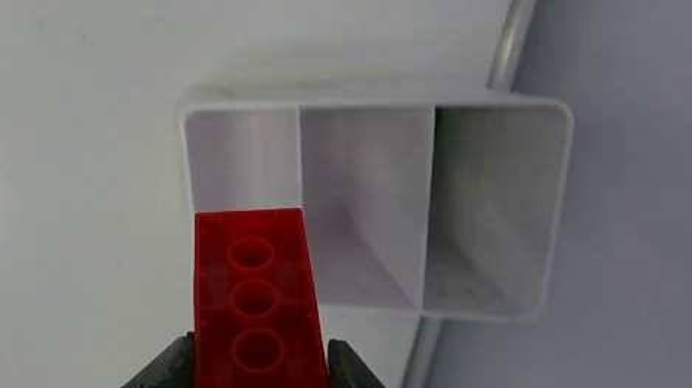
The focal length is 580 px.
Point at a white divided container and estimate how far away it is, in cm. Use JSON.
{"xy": [427, 186], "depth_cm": 24.2}
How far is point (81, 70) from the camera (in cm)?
29.8
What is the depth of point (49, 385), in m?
0.367
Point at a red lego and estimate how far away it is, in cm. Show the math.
Pixel: (260, 348)
Edge pixels: (195, 314), (315, 308)
Size in the image = √((315 − 195)² + (314 − 308)²) = 120 px
Real size ≈ 3.2 cm
Depth = focal length × real size / size in the image = 580 × 3.2 / 120 = 15.5 cm
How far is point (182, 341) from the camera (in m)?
0.140
